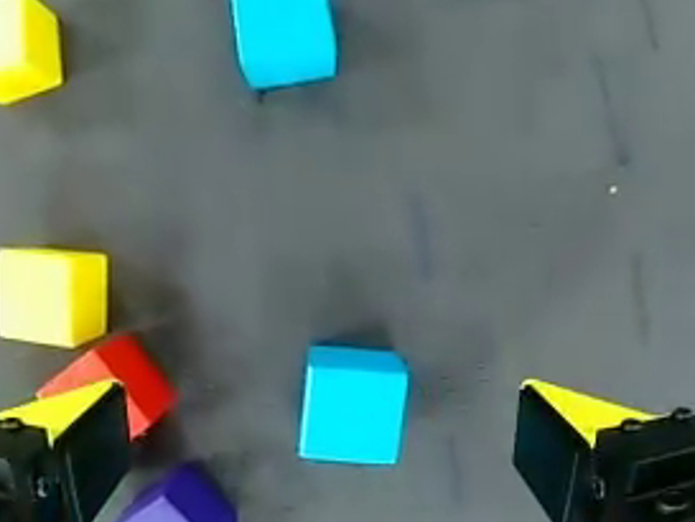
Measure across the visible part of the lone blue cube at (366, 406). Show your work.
True size ≈ 3.0 cm
Endpoints: (304, 400), (406, 410)
Size in the image = √((406 - 304)² + (410 - 400)²) = 102 px
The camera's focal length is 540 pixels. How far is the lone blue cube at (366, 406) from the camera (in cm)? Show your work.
Distance from the camera = focal length × true size / size in the image = 540 × 3.0 / 102 = 15.9 cm
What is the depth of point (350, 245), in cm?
18.2
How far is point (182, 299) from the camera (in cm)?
18.0
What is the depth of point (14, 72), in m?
0.159
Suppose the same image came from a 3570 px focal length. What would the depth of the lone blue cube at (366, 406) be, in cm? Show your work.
Distance from the camera = focal length × true size / size in the image = 3570 × 3.0 / 102 = 105.0 cm
